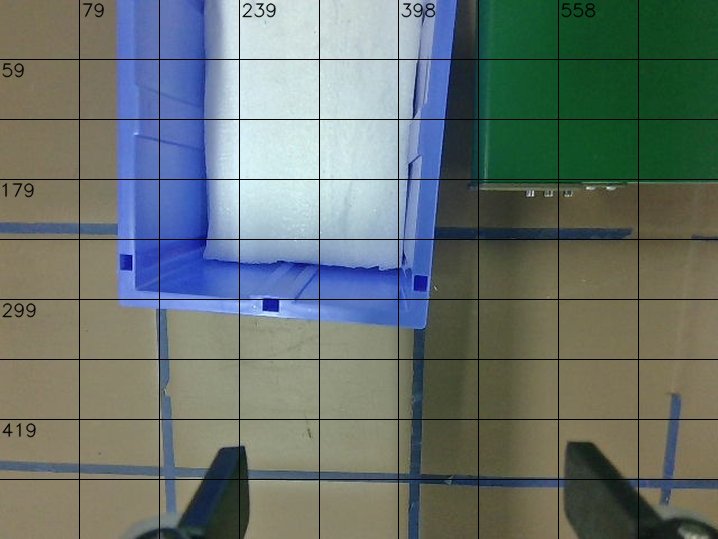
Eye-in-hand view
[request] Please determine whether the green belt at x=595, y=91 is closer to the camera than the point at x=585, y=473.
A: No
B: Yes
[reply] A
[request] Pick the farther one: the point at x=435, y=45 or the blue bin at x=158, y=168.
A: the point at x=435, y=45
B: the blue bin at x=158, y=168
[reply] B
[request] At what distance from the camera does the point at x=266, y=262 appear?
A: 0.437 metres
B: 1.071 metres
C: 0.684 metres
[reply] A
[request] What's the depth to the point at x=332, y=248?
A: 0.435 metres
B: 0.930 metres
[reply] A
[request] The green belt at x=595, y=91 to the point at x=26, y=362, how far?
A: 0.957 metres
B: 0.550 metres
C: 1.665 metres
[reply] B
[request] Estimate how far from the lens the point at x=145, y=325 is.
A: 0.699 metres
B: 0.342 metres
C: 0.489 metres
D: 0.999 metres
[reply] C
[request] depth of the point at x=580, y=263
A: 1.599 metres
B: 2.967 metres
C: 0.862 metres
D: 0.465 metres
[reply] D
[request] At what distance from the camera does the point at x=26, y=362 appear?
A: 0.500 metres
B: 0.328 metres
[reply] A
